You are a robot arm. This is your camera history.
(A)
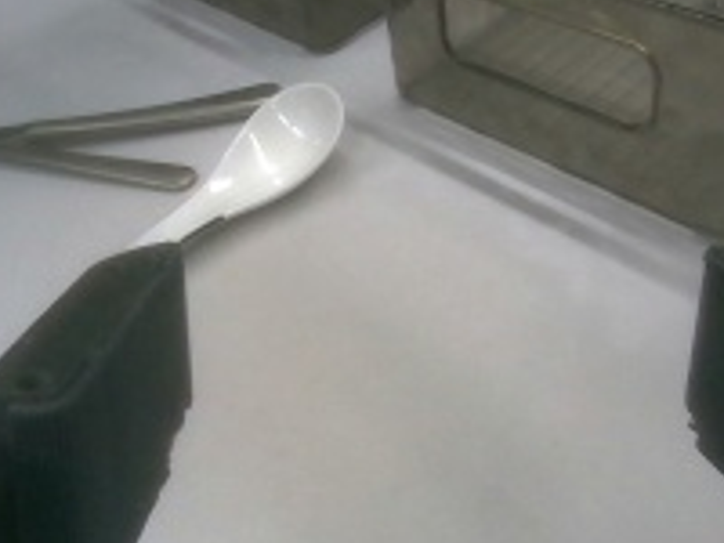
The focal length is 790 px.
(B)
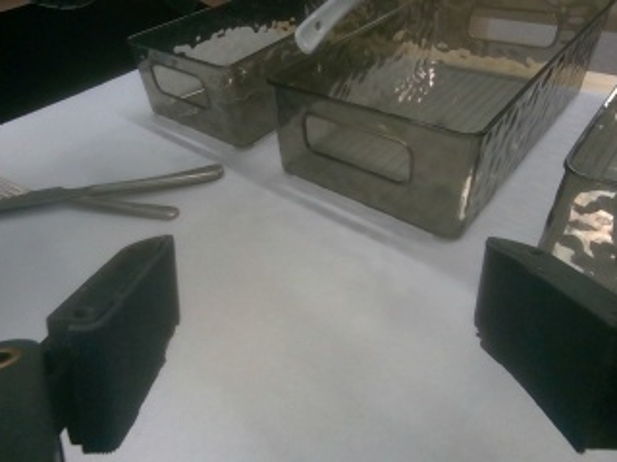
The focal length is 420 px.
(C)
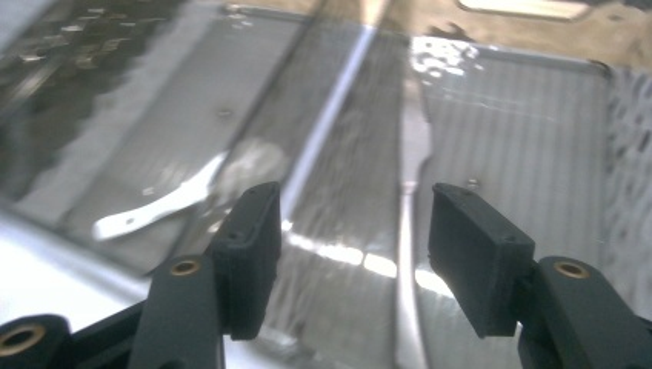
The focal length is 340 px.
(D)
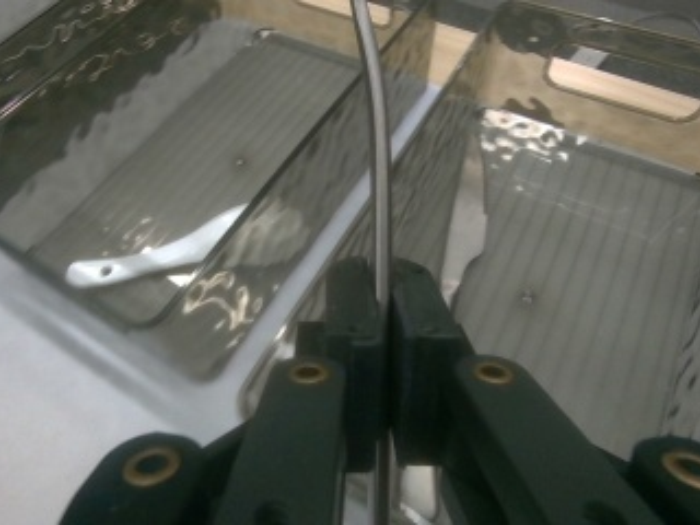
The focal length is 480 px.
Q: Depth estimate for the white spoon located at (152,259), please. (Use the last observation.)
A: Roughly 26.6 centimeters.
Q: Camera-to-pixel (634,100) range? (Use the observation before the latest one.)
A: 20.1 centimeters or so.
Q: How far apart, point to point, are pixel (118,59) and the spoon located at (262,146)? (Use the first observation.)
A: I get 12.6 centimeters.
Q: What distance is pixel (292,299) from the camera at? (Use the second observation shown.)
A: The camera is 24.4 centimeters from pixel (292,299).
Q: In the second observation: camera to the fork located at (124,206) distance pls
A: The camera is 31.7 centimeters from the fork located at (124,206).
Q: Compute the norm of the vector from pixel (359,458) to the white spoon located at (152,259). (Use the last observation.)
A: Roughly 22.2 centimeters.
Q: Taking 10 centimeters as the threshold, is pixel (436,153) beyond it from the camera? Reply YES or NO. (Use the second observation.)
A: YES
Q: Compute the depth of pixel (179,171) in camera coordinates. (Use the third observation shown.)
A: It's 25.1 centimeters away.
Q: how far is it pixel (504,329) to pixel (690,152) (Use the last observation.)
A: Just about 16.0 centimeters.
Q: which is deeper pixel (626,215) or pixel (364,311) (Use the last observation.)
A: Pixel (626,215), by depth.
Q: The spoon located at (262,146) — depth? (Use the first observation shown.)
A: It's about 29.9 centimeters away.
